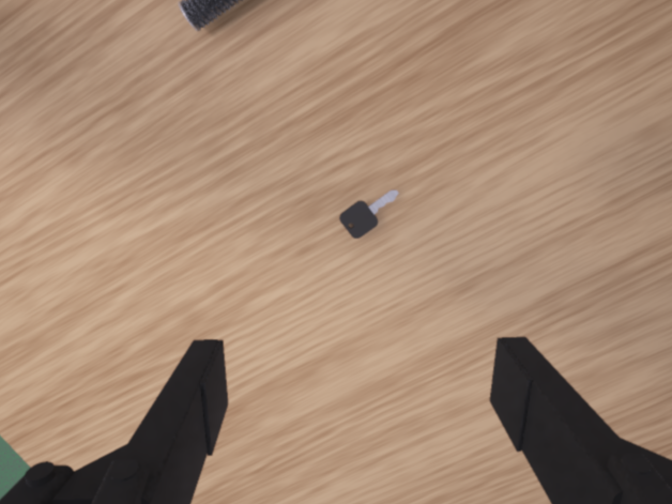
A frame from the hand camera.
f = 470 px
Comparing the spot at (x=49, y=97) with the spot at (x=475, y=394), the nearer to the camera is the spot at (x=49, y=97).
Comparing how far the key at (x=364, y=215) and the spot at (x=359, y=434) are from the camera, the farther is the spot at (x=359, y=434).
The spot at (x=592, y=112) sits 31 centimeters from the camera.
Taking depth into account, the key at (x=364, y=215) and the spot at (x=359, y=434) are 19 centimeters apart.
